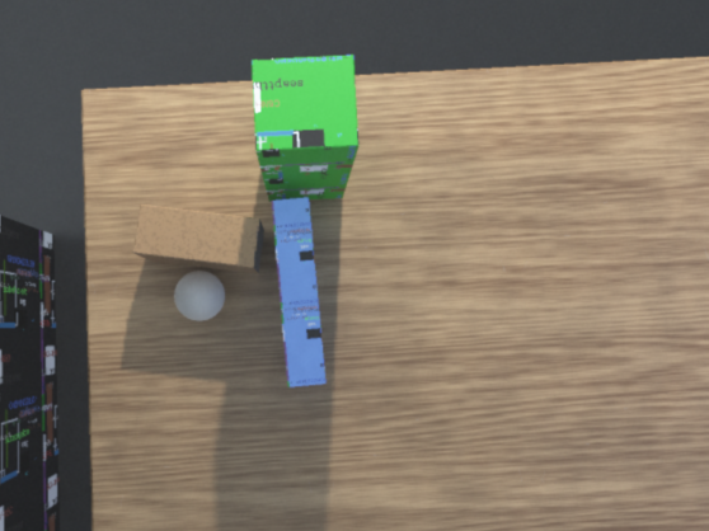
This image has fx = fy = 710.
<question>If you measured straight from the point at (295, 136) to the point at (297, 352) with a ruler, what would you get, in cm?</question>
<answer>Roughly 17 cm</answer>
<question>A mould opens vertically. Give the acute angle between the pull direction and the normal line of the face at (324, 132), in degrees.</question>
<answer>Roughly 0 deg</answer>
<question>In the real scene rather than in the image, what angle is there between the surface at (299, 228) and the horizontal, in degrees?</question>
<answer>Roughly 0 deg</answer>
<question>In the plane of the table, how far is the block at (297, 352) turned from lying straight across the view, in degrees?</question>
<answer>Roughly 84 deg</answer>
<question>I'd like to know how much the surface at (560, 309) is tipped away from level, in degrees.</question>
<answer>Roughly 0 deg</answer>
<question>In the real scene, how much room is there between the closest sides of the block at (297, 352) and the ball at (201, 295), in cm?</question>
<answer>Roughly 4 cm</answer>
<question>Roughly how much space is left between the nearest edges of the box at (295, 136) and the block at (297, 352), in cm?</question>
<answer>Roughly 1 cm</answer>
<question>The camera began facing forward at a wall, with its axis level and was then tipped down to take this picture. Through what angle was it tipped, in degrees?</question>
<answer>Roughly 84 deg</answer>
